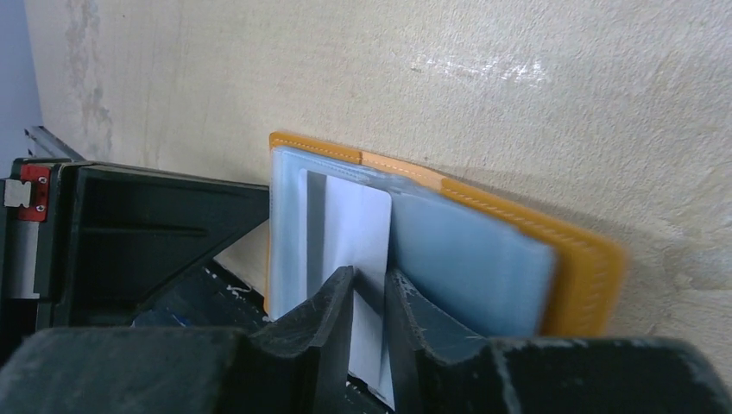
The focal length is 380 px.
- How far ahead along the tool axis is the card @ x=358, y=224 from the TCP? Answer in centimeters. Leave out the unit.
= 1.4
- How far should you strafe to line up with the card @ x=358, y=224? Answer in centimeters.
= left: 0.4
